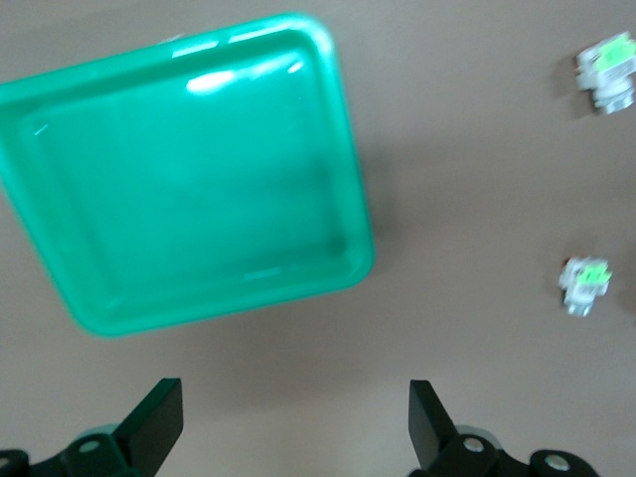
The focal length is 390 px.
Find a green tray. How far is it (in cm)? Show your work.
Position in the image: (182, 179)
Opposite edges: (21, 216), (353, 142)
Span in pixels = √((353 - 21)² + (216 - 142)²) = 340 px
True span ≈ 32.9 cm
Distance = focal length · true span / span in pixels = 390 · 32.9 / 340 = 37.7 cm
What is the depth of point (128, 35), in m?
0.35
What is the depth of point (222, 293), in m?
0.44
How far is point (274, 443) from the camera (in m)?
0.55
